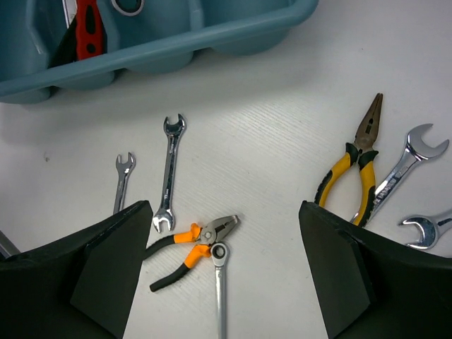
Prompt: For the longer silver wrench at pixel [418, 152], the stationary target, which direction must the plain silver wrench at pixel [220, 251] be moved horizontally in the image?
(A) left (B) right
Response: (B)

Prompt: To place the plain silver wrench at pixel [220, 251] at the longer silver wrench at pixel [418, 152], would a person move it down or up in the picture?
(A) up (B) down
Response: (A)

